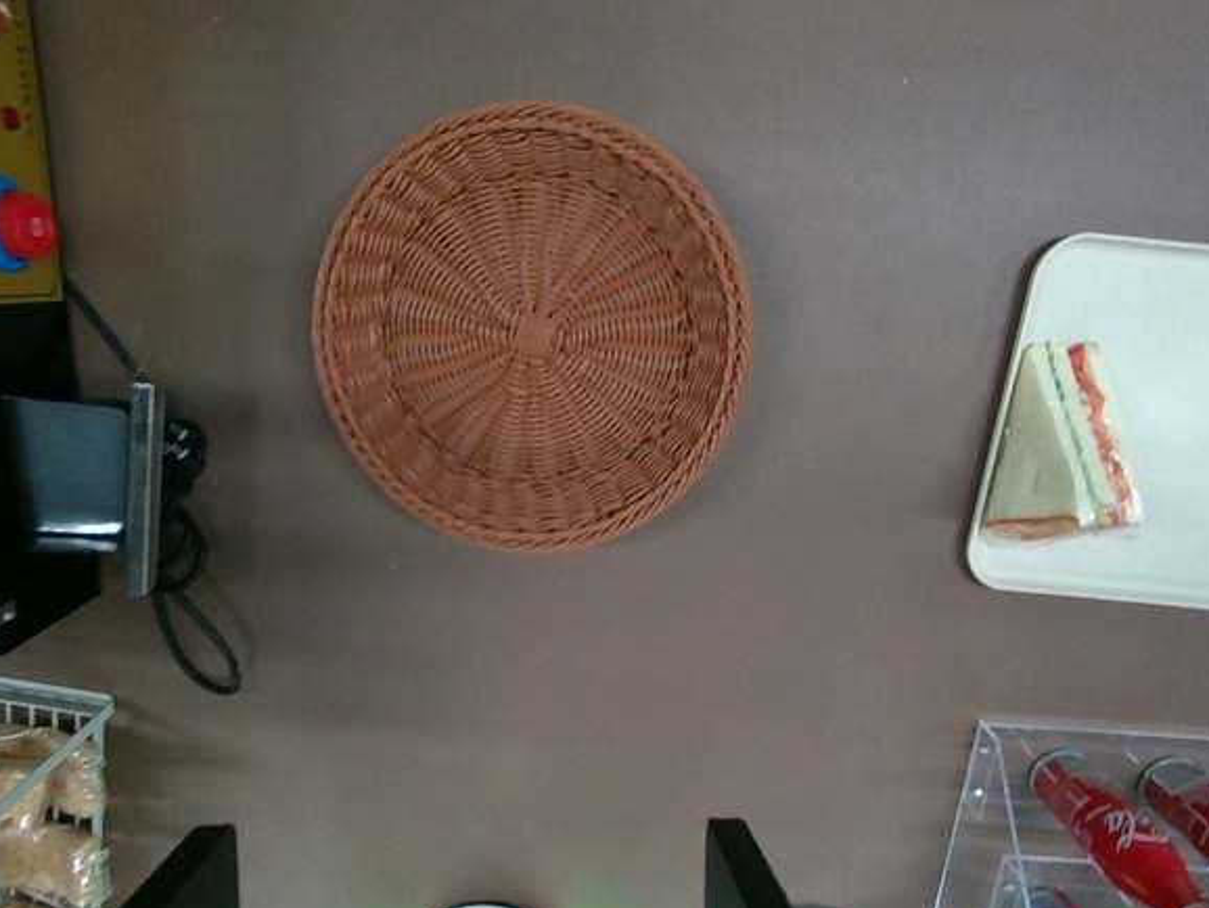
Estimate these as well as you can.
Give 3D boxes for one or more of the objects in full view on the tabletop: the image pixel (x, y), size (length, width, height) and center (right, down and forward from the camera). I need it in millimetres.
round wicker basket: [532, 327], [283, 283, 57], [-50, -81, 572] mm

